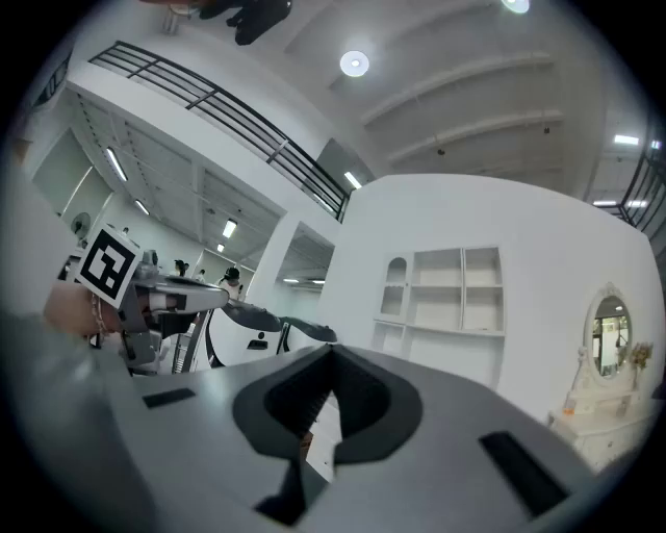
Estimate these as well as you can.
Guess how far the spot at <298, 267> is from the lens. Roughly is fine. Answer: I'd estimate 506 cm.
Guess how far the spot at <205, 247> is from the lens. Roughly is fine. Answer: I'd estimate 523 cm.
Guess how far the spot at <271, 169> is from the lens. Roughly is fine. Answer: I'd estimate 189 cm.
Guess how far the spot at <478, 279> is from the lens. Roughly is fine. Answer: I'd estimate 102 cm.
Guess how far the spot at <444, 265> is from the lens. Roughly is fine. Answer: I'd estimate 128 cm.
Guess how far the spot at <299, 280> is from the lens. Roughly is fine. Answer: I'd estimate 566 cm.
